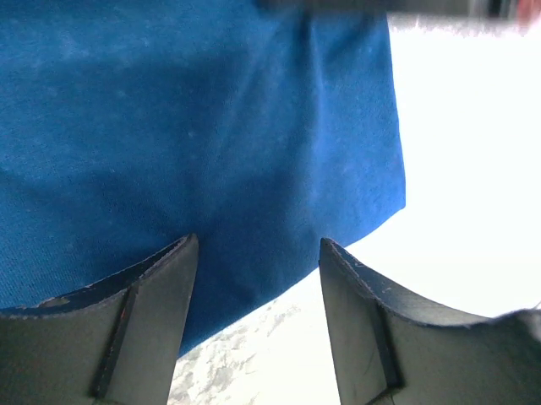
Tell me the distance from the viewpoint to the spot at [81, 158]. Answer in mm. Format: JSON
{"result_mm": 122}
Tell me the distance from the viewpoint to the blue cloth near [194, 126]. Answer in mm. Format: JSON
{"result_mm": 143}
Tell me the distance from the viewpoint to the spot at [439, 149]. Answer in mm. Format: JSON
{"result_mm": 252}
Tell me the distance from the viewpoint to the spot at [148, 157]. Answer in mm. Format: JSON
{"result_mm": 135}
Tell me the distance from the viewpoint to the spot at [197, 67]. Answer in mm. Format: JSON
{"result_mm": 137}
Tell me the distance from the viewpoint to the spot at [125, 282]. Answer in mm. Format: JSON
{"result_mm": 91}
